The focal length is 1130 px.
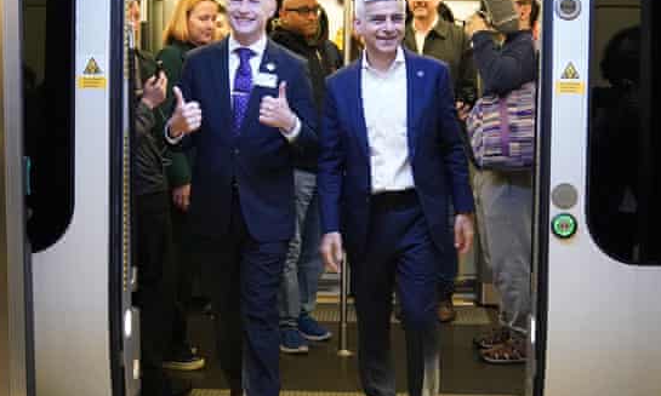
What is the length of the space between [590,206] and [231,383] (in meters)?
1.63

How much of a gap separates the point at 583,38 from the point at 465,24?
3.05 metres

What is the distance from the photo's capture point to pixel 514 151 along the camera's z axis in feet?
16.4

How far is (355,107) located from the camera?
4216 millimetres

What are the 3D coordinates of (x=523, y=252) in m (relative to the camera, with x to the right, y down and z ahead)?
(0.89, 0.25, 5.19)

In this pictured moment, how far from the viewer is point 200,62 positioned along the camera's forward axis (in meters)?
4.31

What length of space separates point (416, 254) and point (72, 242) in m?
1.27

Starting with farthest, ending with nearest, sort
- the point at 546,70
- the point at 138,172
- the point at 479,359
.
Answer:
the point at 479,359, the point at 138,172, the point at 546,70

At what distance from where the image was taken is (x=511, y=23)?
15.5ft

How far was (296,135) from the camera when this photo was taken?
416 centimetres

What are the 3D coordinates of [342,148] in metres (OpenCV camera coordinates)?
(0.05, -0.19, 4.27)

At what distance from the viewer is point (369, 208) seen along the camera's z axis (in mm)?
4227

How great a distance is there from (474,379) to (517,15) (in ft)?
5.82

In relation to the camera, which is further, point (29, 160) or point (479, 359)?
point (479, 359)

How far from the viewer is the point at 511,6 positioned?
4621 mm

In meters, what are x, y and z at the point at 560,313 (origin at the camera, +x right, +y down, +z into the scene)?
(0.83, 0.42, 4.08)

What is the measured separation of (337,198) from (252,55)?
634mm

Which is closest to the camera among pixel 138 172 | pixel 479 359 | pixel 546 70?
pixel 546 70

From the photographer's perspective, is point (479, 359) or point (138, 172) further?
point (479, 359)

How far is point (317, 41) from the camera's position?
6.12m

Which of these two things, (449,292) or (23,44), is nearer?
(23,44)

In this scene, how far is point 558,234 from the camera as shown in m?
4.07

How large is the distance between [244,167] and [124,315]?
0.73m
